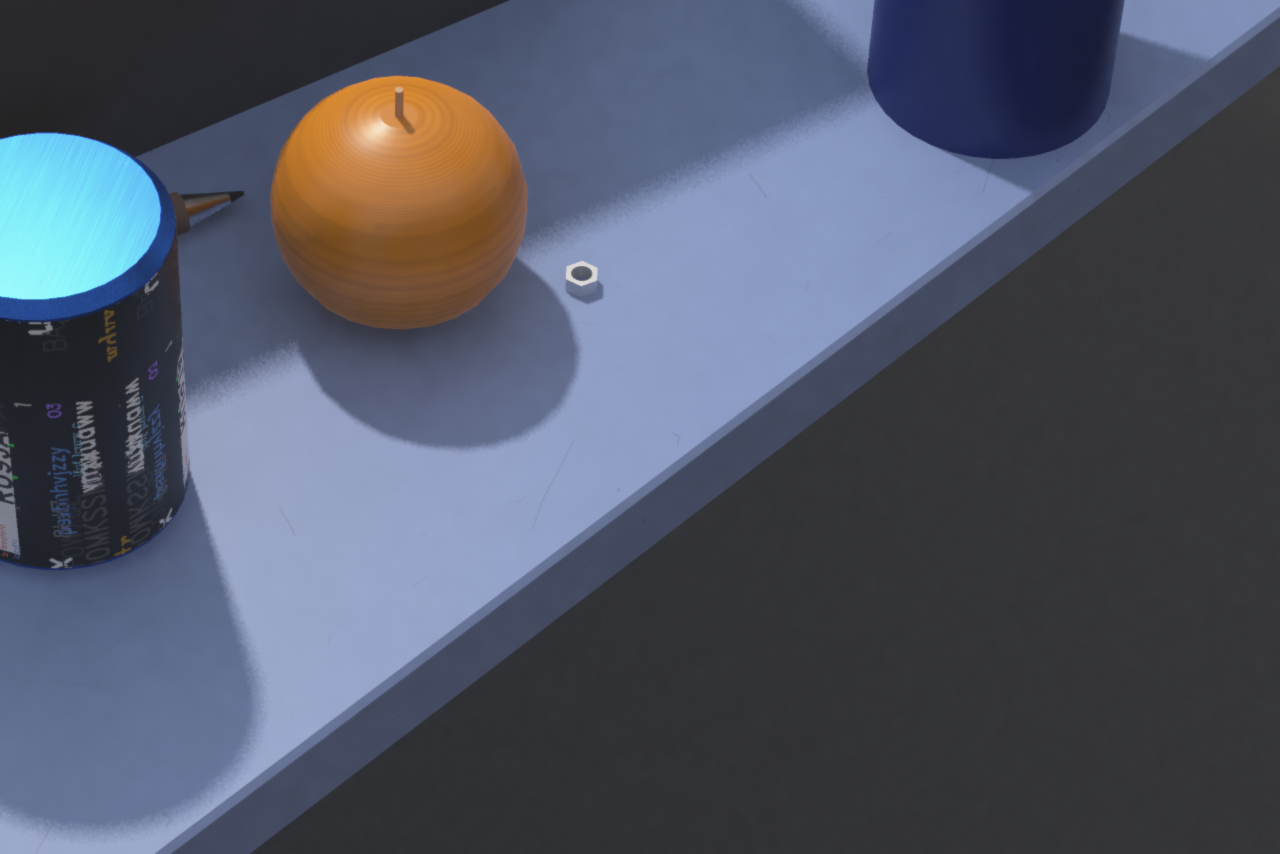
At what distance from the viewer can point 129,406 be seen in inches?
46.08

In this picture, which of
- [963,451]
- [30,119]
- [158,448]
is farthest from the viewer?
[963,451]

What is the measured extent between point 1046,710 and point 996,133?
722 millimetres

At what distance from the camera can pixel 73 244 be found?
1.15 m

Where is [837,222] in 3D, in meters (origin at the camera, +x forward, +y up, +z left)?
(1.325, 0.065, -0.062)

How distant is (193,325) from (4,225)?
138mm

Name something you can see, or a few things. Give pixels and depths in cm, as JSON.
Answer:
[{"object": "nut", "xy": [581, 272], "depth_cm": 130.2}]

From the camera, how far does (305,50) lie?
1.35 meters

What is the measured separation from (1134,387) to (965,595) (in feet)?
0.57

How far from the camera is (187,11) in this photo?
1.30 meters

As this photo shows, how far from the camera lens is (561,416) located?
1.26 metres

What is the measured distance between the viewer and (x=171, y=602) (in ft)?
3.95

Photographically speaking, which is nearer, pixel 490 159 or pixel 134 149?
pixel 490 159

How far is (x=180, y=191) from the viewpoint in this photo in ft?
4.34

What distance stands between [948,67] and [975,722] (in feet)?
2.41

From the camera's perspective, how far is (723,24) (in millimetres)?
1388

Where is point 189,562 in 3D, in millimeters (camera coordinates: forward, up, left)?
(1216, -39, 131)

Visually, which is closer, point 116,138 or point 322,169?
point 322,169
